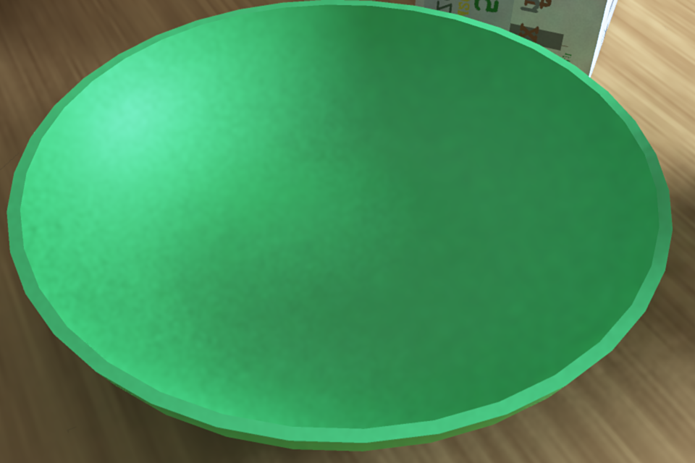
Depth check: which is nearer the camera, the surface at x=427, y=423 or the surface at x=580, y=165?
surface at x=427, y=423
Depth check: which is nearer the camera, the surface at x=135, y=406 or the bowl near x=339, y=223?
surface at x=135, y=406
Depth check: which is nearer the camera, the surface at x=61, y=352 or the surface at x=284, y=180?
surface at x=61, y=352
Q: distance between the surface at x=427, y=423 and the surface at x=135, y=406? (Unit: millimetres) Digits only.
81
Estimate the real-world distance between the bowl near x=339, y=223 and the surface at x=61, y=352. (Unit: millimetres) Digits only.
83
